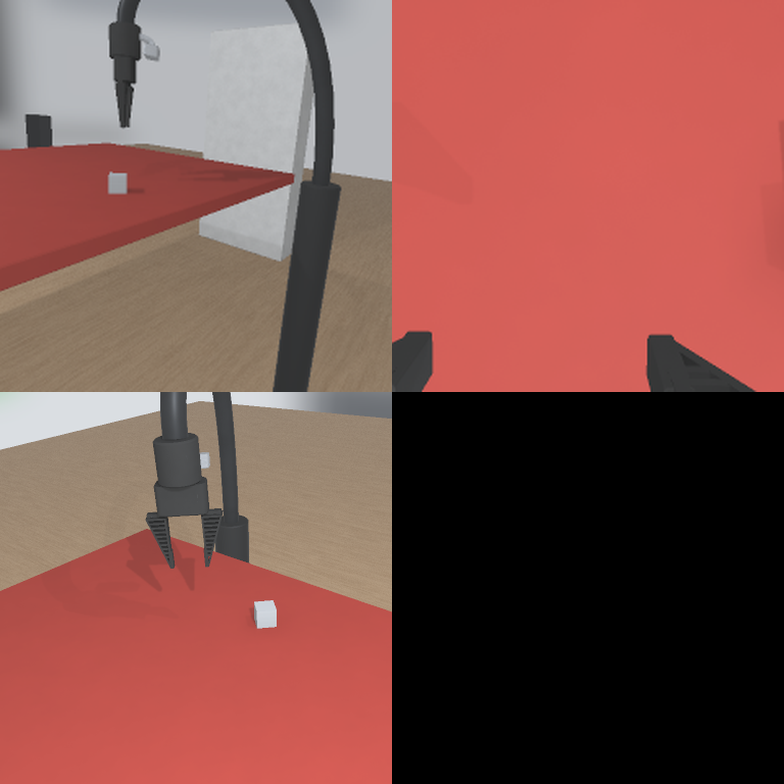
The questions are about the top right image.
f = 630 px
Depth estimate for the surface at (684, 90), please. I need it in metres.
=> 0.272 meters or so.
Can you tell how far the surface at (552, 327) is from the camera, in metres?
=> Roughly 0.282 meters.
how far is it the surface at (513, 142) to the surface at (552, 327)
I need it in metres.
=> Around 0.085 meters, point to point.
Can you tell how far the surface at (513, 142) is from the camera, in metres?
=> 0.272 meters from the camera.
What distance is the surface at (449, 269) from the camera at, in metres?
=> The camera is 0.278 meters from the surface at (449, 269).
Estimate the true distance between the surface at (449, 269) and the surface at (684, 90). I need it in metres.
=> Just about 0.130 meters.
